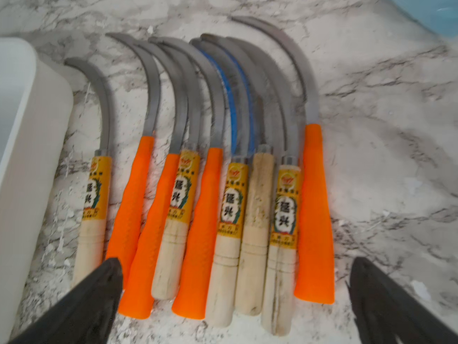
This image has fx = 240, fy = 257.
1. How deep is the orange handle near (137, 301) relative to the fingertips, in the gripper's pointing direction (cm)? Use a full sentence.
Along the gripper's pointing direction, the orange handle near (137, 301) lies ahead of the fingertips by 7 cm.
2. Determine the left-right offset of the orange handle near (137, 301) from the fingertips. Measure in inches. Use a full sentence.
With respect to the gripper tips, the lateral displacement of the orange handle near (137, 301) is 3 in left.
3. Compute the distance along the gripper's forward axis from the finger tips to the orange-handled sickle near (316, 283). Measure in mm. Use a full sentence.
The forward distance from the fingertips along the gripper's pointing direction to the orange-handled sickle near (316, 283) is 57 mm.
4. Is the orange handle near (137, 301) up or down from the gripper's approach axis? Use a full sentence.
For pointing at the orange handle near (137, 301), the required vertical shift in the gripper's frame is down.
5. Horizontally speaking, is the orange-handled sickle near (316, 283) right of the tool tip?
Yes
